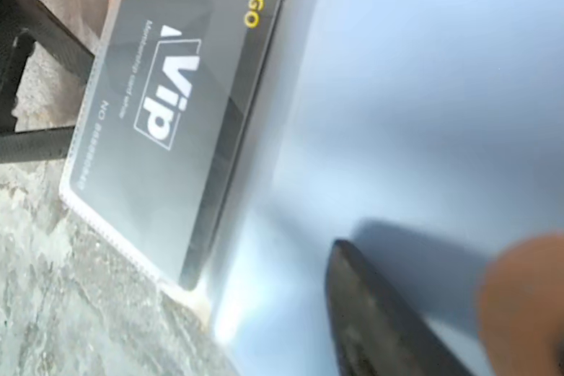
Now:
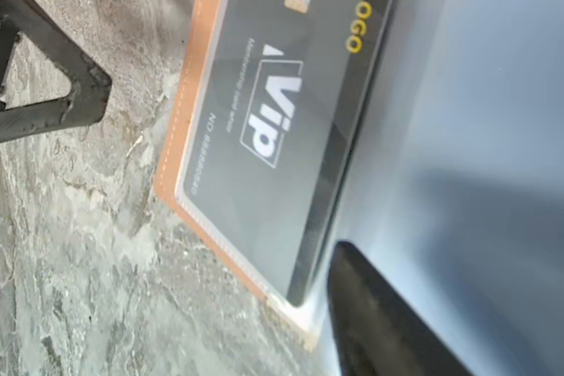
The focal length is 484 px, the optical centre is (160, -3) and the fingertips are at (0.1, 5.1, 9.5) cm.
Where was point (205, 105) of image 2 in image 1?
[97, 92]
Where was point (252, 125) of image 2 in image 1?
[147, 108]
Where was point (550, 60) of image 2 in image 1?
[413, 20]
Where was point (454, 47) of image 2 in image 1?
[335, 15]
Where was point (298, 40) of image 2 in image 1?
[196, 19]
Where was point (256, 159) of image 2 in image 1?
[150, 143]
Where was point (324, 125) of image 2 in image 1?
[220, 101]
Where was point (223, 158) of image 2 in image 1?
[116, 145]
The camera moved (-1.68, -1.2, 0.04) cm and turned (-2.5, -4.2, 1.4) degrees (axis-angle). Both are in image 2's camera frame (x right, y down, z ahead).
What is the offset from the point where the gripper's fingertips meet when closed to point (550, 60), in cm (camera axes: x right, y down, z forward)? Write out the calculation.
Match in image 1: (413, 20)
Lens distortion: small
Corrected for the turn = (413, 20) rotated by (2.5, 4.2, -1.4) degrees = (460, -8)
Disparity in x = 460 − 550 = -90 px
Pixels from centre = 460 − 160 = 300 px
Depth = (focal length × move right − pixels from centre × move ahead) / disparity = (484 × (-1.68) − 300 × 0.04) / (-90) = (-813.12 − 12) / (-90) = -825.12 / (-90) = 9.2 cm
Right of the camera = (x − centre x) × depth / focal length = (550 − 160) × 9.2 / 484 = 7.4 cm
Down from the camera = (y − centre y) × depth / focal length = (60 − (-3)) × 9.2 / 484 = 1.2 cm
From the fingertips = (right, down, depth) − fingertips = (7.4, 1.2, 9.2) − (0.1, 5.1, 9.5) = (7.3, -3.9, -0.3) cm
Between the fingers? no
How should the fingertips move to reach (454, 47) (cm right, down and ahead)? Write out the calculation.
Match in image 1: (335, 15)
Lens distortion: small
Corrected for the turn = (335, 15) rotated by (2.5, 4.2, -1.4) degrees = (376, -11)
Disparity in x = 376 − 454 = -78 px
Pixels from centre = 376 − 160 = 216 px
Depth = (focal length × move right − pixels from centre × move ahead) / disparity = (484 × (-1.68) − 216 × 0.04) / (-78) = (-813.12 − 8.64) / (-78) = -821.76 / (-78) = 10.5 cm
Right of the camera = (x − centre x) × depth / focal length = (454 − 160) × 10.5 / 484 = 6.4 cm
Down from the camera = (y − centre y) × depth / focal length = (47 − (-3)) × 10.5 / 484 = 1.1 cm
From the fingertips = (right, down, depth) − fingertips = (6.4, 1.1, 10.5) − (0.1, 5.1, 9.5) = (6.3, -4.0, 1.0) cm
Between the fingers? no
